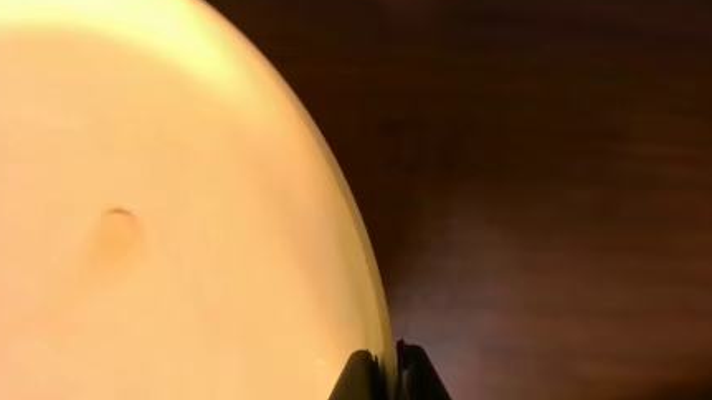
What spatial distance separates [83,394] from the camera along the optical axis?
13.2 centimetres

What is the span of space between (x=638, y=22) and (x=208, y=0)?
0.318ft

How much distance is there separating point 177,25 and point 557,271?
10.6 cm

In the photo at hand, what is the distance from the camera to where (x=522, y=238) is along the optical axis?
128 mm

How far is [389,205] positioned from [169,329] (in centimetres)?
6.0

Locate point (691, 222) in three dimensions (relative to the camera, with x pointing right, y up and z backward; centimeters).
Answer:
(7.8, -0.5, -12.2)

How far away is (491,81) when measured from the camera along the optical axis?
0.121m

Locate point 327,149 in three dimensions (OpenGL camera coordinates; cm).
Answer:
(-0.7, 1.2, -13.0)

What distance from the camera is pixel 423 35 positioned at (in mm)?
121

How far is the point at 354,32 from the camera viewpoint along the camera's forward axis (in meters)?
0.123

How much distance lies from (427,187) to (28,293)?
10.0 cm

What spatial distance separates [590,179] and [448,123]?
36mm

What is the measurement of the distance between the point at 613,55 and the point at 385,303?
0.258ft

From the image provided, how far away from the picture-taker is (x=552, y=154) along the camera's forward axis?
12.3cm

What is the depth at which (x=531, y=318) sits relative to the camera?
0.132m

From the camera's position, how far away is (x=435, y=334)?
135mm

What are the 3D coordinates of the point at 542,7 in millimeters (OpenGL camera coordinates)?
(41, 43, -117)

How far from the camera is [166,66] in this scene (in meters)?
0.122
